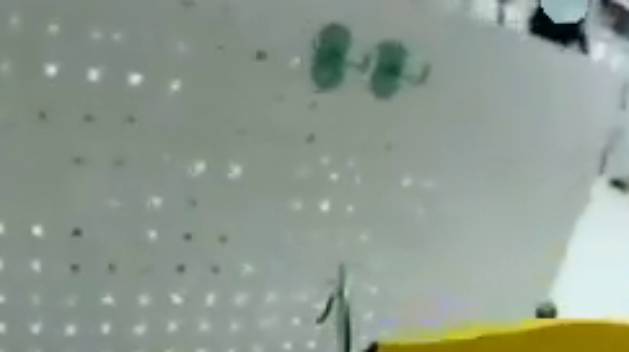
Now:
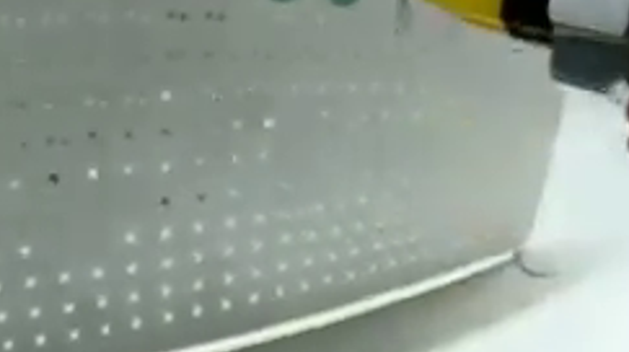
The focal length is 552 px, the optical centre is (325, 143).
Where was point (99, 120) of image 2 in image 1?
[124, 183]
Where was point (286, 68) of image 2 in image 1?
[314, 153]
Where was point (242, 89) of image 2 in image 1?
[269, 169]
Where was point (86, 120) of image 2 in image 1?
[111, 181]
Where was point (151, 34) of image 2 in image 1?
[186, 106]
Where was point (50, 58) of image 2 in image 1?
[82, 115]
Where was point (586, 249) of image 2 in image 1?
hidden
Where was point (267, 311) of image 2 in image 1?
out of view
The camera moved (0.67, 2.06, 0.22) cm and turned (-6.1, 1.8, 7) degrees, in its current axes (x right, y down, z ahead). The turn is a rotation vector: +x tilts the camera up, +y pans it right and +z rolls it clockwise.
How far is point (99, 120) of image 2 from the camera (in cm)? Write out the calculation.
Match in image 1: (124, 183)
Lens distortion: too large to triangulate
Estimated depth ~ 32.5 cm
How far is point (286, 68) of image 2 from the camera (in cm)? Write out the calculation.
Match in image 1: (314, 153)
Lens distortion: small
With the camera's turn undone = (314, 153) rotated by (6.1, -1.8, -7) degrees = (294, 97)
Parallax in y = 97 - 68 = 29 px
Pixels from centre = 97 - 143 = -46 px
Depth = (focal length * move down - pixels from centre * move ahead) / parallax = (552 * 2.06 - (-46) * 0.22) / 29 = (1137.12 - (-10.12)) / 29 = 1147.24 / 29 = 39.6 cm
